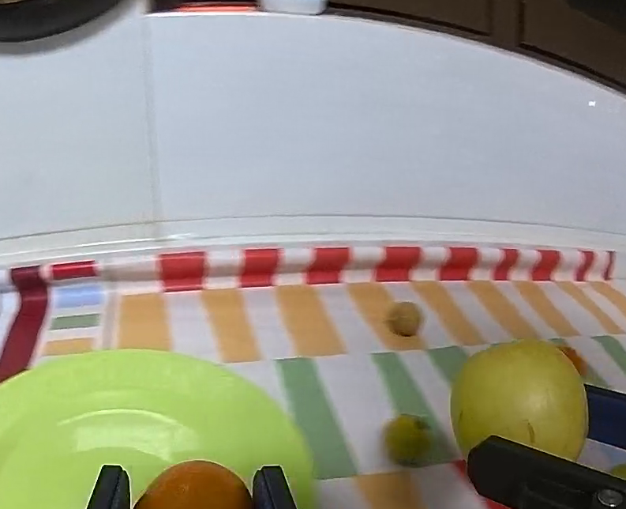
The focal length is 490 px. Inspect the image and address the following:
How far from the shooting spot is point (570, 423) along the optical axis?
0.425 feet

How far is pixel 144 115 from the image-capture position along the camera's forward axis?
37.8 cm

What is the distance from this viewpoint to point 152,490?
102mm

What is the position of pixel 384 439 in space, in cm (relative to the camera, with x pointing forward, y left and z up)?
(29.2, -5.0, -11.4)

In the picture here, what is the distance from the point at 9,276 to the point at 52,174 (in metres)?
0.10

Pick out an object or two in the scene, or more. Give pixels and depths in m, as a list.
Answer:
- lime-green plate [39, 452]: 0.233 m

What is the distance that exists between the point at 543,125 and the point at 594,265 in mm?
204

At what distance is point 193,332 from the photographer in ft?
1.23

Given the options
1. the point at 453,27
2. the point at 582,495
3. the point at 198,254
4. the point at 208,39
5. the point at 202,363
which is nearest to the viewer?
the point at 582,495

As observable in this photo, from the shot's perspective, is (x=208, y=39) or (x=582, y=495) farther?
(x=208, y=39)

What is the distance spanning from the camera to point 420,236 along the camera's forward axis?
1.637 feet

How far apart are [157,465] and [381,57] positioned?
14.82 inches

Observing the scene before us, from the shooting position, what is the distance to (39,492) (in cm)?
20.9

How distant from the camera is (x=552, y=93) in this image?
0.48m

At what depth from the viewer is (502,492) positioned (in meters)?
0.12

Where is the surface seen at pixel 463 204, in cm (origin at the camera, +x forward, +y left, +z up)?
(50.7, -16.4, 5.8)

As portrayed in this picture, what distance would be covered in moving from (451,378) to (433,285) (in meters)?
0.15

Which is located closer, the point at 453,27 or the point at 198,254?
the point at 198,254
